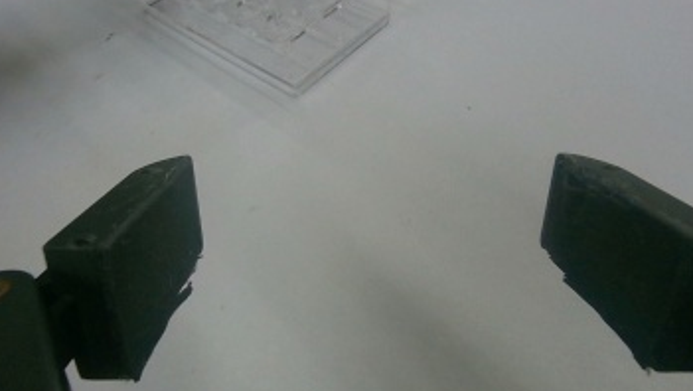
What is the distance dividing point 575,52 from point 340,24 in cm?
12.9

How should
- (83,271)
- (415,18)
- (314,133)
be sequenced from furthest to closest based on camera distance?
(415,18), (314,133), (83,271)

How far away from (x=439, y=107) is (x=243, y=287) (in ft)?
0.406

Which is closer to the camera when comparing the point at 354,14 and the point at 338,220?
the point at 338,220

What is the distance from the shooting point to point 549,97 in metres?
0.206

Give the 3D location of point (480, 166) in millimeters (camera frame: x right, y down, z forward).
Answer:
(58, -13, 188)

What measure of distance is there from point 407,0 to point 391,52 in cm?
5.0

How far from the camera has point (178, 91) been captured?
0.238 metres

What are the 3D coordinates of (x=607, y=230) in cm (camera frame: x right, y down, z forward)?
(4.7, 0.6, 7.8)

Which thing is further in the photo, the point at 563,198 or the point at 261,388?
the point at 261,388

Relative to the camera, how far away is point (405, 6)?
0.854 feet

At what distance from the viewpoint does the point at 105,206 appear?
2.99 inches

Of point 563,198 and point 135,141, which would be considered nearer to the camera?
point 563,198

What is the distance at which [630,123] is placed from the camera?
19.2cm

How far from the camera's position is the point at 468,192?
0.594ft

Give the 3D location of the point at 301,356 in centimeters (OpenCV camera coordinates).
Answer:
(-1.6, 5.6, 15.1)

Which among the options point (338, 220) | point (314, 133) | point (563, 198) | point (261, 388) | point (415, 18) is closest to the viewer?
point (563, 198)

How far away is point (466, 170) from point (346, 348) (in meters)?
0.090

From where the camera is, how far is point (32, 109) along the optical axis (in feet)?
0.800

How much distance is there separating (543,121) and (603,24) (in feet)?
0.275

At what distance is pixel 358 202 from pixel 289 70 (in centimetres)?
9.6

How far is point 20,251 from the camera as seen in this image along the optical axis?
0.619ft

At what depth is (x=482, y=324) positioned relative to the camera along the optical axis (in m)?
0.151
